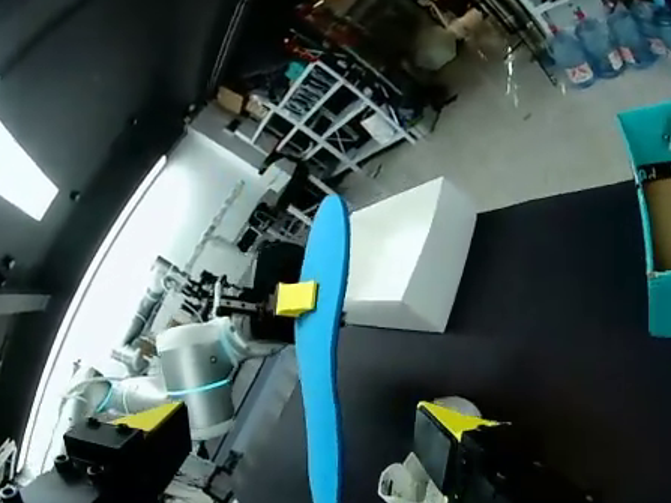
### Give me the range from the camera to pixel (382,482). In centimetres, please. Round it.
31

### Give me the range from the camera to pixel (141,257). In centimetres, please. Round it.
412

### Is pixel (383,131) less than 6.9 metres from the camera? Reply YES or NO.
YES

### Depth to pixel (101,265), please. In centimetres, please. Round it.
379

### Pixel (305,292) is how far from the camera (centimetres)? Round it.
24

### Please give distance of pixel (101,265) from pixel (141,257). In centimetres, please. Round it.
68

